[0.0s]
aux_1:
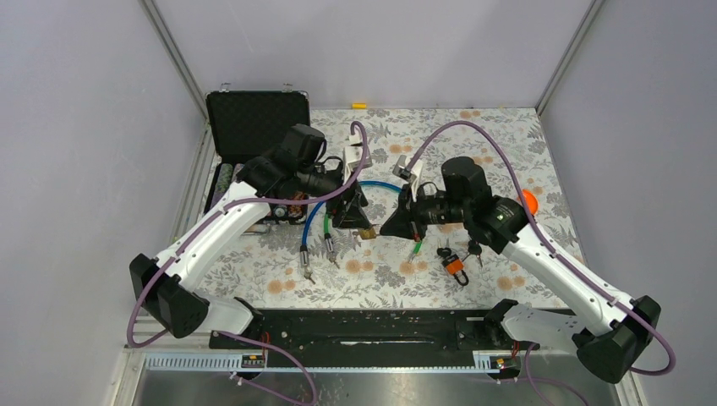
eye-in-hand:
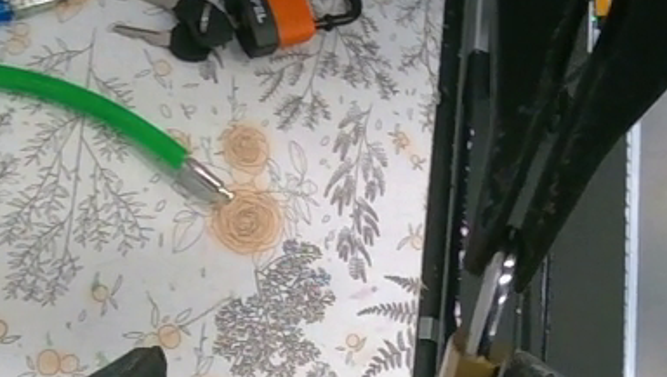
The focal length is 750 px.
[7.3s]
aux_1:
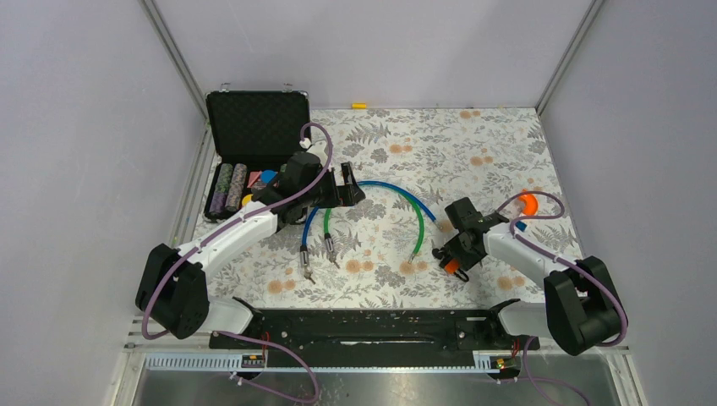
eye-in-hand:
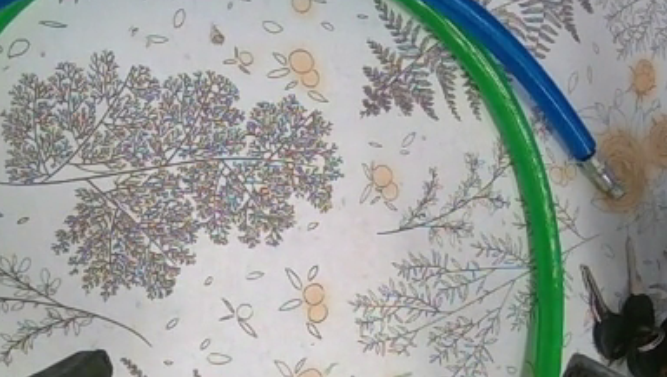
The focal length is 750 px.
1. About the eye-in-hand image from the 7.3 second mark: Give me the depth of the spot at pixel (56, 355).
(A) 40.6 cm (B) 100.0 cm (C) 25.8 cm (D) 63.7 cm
C
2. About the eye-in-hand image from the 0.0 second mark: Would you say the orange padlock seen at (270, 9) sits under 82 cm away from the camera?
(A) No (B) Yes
B
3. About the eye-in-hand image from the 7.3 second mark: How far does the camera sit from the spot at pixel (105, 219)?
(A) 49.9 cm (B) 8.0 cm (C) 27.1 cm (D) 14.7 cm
C
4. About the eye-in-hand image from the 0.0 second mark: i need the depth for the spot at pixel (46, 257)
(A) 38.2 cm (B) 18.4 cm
A
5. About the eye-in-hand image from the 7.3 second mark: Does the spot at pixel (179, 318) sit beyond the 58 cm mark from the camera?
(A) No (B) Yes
A
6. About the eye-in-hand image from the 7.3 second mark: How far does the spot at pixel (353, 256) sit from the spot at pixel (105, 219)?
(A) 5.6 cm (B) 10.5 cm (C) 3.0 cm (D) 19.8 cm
B
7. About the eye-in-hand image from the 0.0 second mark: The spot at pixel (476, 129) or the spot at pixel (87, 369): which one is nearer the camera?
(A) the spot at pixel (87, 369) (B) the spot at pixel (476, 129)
A
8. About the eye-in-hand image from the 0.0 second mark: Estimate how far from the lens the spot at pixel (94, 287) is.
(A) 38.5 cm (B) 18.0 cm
A
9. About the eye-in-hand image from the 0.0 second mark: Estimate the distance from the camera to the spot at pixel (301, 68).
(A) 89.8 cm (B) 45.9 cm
B
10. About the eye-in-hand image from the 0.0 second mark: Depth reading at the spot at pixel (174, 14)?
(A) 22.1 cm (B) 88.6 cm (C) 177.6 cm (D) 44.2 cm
D
